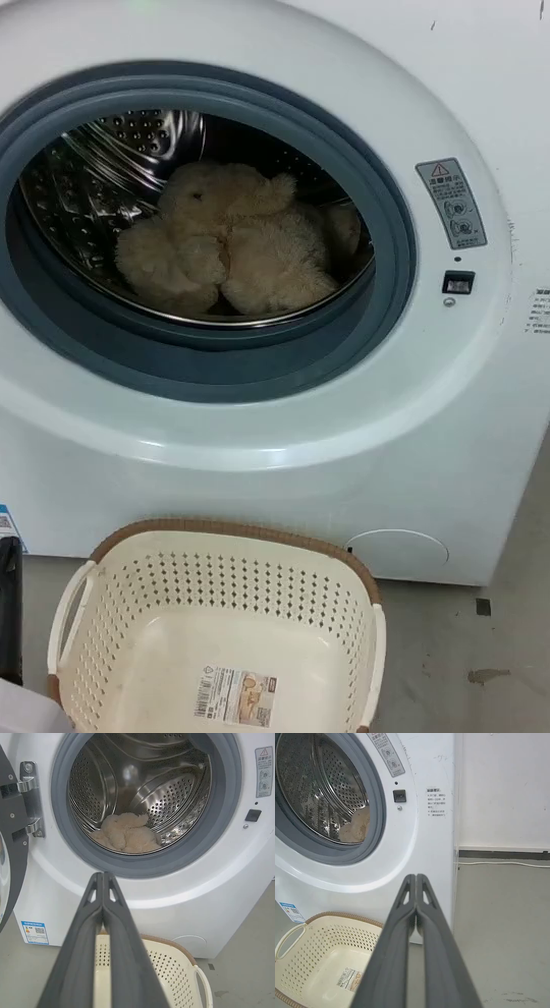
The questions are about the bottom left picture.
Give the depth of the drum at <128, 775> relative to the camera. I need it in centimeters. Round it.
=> Approx. 66 centimetres
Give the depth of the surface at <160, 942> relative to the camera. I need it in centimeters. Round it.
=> Approx. 51 centimetres
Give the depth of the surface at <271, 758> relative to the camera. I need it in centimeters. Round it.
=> Approx. 32 centimetres
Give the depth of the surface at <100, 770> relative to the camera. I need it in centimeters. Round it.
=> Approx. 62 centimetres
